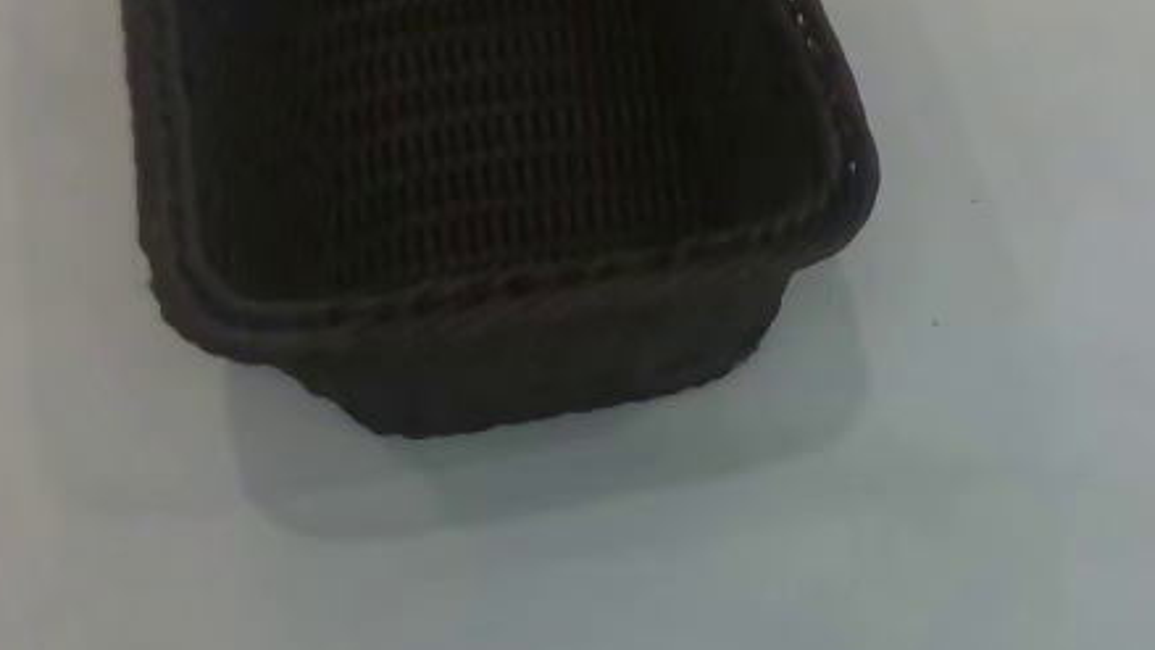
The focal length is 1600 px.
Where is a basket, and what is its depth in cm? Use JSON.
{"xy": [503, 138], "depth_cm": 55.2}
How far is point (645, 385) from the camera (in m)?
0.497
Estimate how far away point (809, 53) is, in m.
0.431
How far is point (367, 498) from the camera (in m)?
0.500
